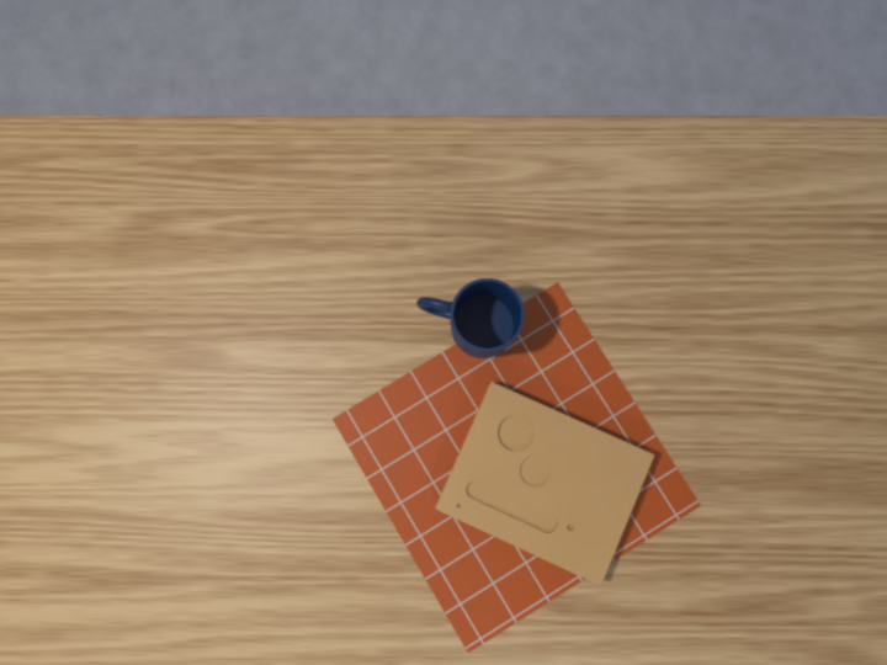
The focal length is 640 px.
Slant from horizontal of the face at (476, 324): 0 degrees
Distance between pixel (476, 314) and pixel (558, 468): 18 cm
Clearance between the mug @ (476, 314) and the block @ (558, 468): 3 cm
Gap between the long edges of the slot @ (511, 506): 2 cm
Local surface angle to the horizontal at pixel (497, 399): 0 degrees
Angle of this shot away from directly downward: 7 degrees
